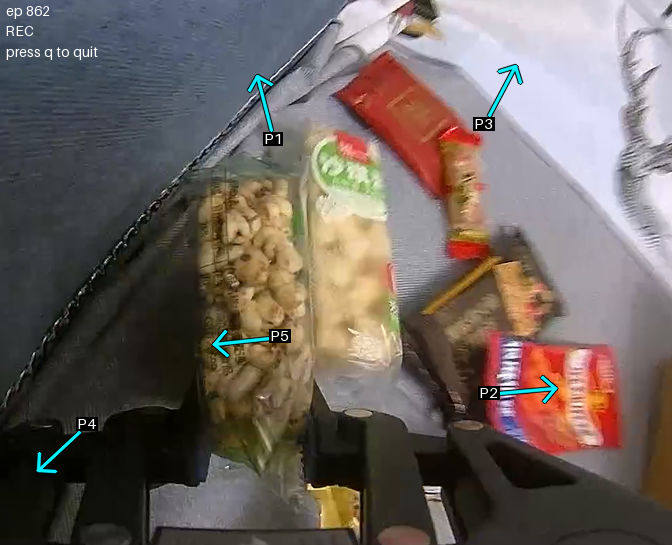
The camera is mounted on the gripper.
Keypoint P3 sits 36.9 centimetres from the camera.
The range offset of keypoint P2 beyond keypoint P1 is 5.7 centimetres.
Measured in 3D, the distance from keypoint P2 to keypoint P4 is 23.3 centimetres.
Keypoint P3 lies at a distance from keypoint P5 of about 35.6 centimetres.
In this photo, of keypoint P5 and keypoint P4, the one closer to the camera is keypoint P4.
